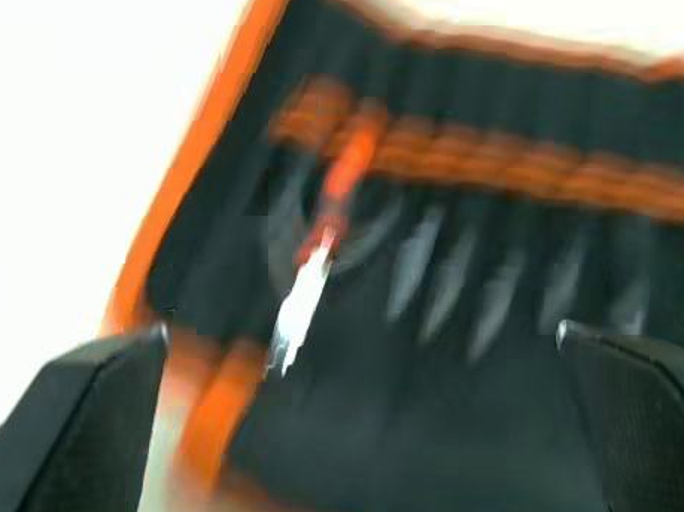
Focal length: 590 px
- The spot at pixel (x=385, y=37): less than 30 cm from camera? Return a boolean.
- true
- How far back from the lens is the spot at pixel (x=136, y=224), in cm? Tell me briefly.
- I'd estimate 17.9 cm.
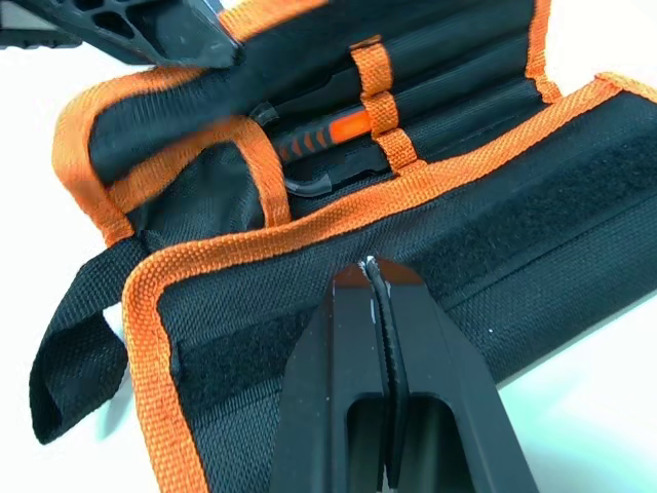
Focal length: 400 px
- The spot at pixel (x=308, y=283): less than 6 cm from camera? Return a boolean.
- false
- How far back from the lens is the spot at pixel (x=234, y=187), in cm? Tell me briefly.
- I'd estimate 12.5 cm.
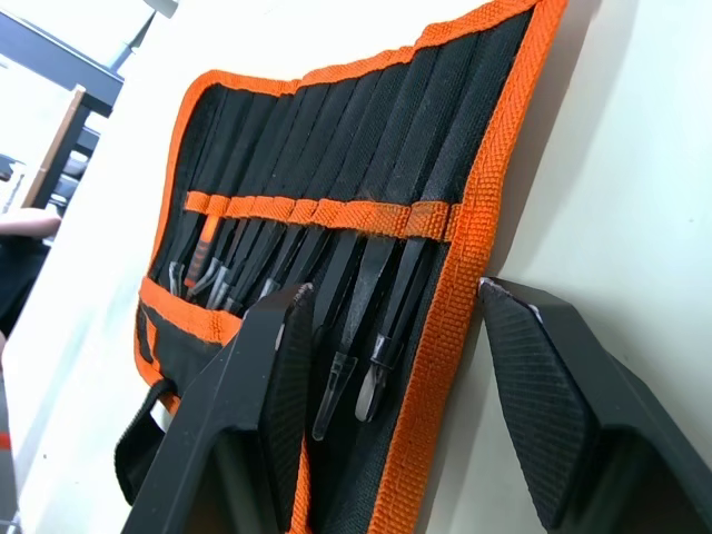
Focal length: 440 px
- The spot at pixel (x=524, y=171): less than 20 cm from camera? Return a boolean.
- true
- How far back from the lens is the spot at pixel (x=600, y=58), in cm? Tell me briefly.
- I'd estimate 10.0 cm.
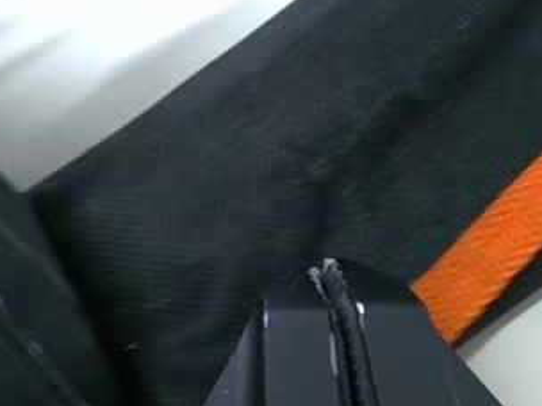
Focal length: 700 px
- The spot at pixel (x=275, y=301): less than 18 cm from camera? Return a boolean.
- true
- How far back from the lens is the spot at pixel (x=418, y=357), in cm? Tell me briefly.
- I'd estimate 7.1 cm.
